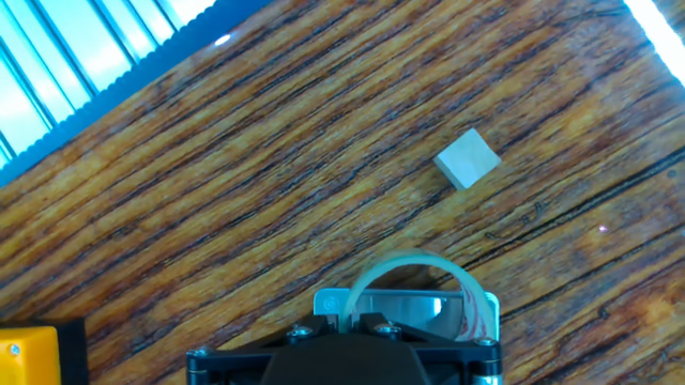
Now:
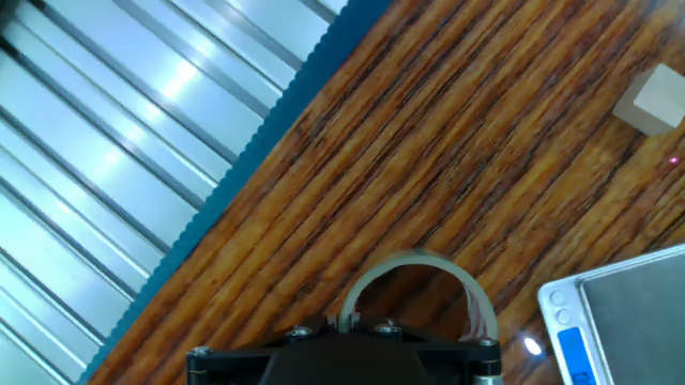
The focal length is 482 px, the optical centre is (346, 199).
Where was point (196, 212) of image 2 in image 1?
[48, 131]
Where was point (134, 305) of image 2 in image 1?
out of view
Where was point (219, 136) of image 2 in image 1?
[88, 69]
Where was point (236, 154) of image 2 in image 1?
[98, 90]
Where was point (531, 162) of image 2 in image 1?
[352, 180]
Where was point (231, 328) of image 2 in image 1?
[48, 245]
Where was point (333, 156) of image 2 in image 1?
[183, 120]
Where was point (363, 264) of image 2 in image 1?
[180, 226]
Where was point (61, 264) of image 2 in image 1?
out of view
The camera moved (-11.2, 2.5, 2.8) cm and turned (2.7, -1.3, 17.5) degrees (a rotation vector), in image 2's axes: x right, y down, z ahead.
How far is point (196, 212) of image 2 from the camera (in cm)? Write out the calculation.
Same point in image 1: (48, 131)
Lens distortion: small
With the camera's turn undone = (48, 131) rotated by (-2.7, 1.3, -17.5) degrees = (60, 244)
Disparity in x = 60 − 196 = -136 px
Pixels from centre = 60 − 346 = -286 px
Depth = (focal length × move right − pixels from centre × move ahead) / disparity = (482 × (-11.2) − (-286) × 2.8) / (-136) = (-5398.4 − (-800.8)) / (-136) = -4597.6 / (-136) = 33.8 cm
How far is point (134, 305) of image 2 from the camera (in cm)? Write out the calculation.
Same point in image 1: out of view, so can't triangulate
Depth by eye ≈ 34.2 cm
